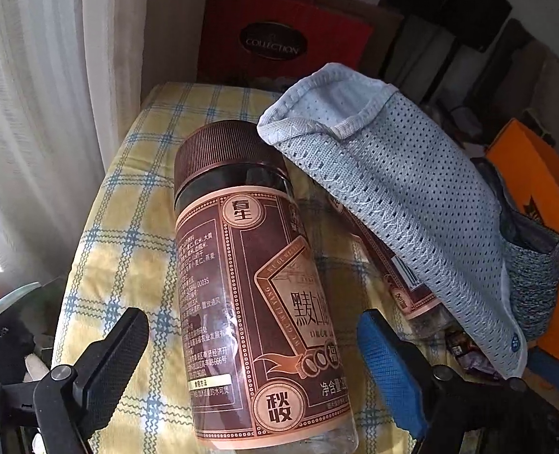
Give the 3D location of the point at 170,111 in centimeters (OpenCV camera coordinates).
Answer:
(-9.5, -10.3, 23.6)

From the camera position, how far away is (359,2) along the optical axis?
17.53 inches

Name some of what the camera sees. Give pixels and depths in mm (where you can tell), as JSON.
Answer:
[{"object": "yellow checked cloth", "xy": [121, 249], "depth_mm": 156}, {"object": "pale mesh bag", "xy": [399, 201]}, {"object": "brown-labelled jar", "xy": [256, 306], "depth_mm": 97}, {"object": "curtain", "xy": [30, 67], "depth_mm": 147}]

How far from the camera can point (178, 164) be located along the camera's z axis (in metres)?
0.147

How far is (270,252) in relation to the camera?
109 millimetres

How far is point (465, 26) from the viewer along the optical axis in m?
0.574

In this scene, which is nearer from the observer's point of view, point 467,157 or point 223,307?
point 223,307

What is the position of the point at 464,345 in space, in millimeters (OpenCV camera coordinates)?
(125, 77, 157)

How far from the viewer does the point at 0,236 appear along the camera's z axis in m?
0.218

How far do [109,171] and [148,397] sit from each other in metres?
0.159

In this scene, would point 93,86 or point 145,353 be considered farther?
point 93,86

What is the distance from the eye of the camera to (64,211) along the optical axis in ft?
0.953

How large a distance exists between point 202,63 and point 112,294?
18.36 inches

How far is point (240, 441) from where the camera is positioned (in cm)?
7.5

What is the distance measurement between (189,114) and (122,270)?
153 millimetres

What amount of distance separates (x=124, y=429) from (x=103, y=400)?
6.9 centimetres

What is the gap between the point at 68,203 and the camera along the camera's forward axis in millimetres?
285

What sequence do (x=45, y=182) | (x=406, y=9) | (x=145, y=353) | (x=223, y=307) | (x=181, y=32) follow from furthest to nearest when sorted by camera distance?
(x=406, y=9), (x=181, y=32), (x=45, y=182), (x=145, y=353), (x=223, y=307)
